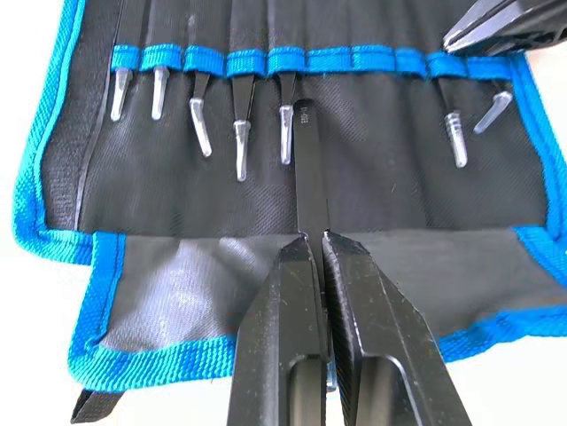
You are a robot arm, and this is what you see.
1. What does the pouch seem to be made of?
black fabric
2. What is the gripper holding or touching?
a slim black tweezer
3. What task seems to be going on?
handling tweezers at a tool pouch
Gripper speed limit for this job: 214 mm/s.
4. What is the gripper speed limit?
214 mm/s
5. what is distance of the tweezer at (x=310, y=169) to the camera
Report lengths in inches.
~4.7in.
